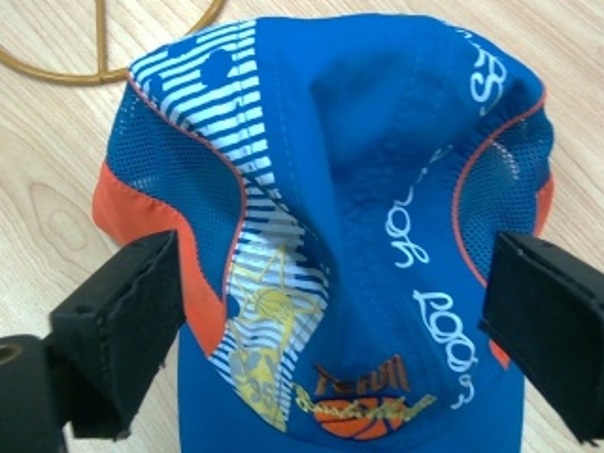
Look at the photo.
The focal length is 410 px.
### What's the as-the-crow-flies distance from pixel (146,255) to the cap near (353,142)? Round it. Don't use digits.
Six centimetres

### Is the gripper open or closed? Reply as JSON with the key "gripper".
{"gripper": "open"}

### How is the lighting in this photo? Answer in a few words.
Bright, with soft shadows

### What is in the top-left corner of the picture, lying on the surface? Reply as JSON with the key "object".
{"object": "thin, curved, tan-brown rod or tube"}

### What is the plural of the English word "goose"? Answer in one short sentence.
The plural of "goose" is "geese".

